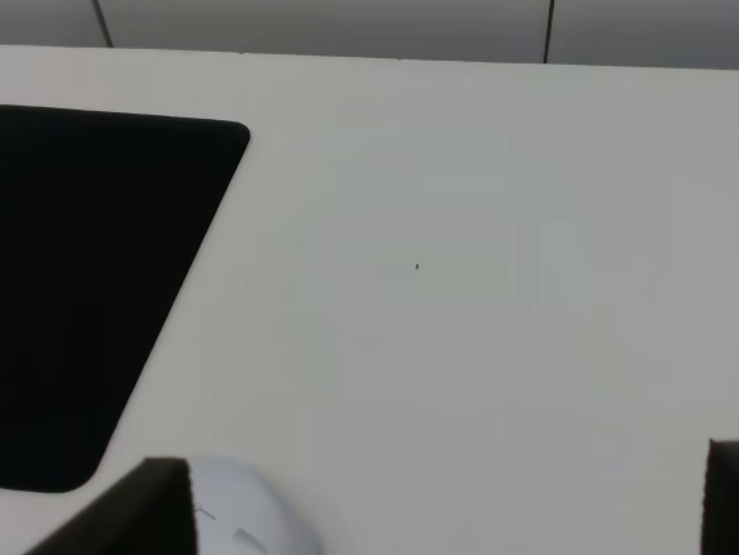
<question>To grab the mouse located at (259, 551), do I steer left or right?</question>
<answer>Left.</answer>
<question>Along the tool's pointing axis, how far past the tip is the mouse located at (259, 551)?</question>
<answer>About 185 millimeters along the axis.</answer>
